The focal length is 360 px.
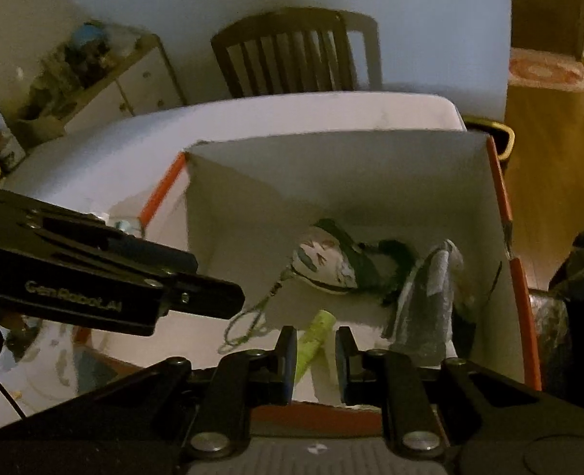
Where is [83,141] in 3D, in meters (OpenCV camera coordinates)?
(-0.485, -0.223, 0.718)

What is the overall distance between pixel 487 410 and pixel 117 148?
71.0 centimetres

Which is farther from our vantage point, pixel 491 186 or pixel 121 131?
pixel 121 131

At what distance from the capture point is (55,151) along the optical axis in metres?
0.754

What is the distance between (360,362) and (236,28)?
1156mm

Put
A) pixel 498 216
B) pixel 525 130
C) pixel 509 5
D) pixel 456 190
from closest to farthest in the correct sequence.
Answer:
pixel 498 216 < pixel 456 190 < pixel 509 5 < pixel 525 130

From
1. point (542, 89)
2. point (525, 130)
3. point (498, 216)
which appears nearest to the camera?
point (498, 216)

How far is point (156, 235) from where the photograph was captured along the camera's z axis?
0.934 ft

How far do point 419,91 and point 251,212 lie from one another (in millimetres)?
1034

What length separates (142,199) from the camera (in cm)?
47.7

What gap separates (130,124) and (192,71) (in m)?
0.718

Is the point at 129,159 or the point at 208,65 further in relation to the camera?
the point at 208,65

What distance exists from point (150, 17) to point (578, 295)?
1.521 metres

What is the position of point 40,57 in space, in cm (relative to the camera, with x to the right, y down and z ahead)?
(-92.1, -65.3, 94.8)

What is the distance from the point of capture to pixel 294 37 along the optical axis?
1.029 metres

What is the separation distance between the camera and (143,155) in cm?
56.7

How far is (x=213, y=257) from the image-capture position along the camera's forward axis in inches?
14.37

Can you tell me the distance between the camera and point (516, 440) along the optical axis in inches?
1.83

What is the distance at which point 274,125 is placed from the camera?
20.24 inches

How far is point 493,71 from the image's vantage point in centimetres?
99.1

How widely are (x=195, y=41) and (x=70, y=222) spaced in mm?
1252

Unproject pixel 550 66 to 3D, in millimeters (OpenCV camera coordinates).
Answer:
(1764, -1213, 1820)

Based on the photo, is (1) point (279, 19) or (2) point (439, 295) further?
(1) point (279, 19)
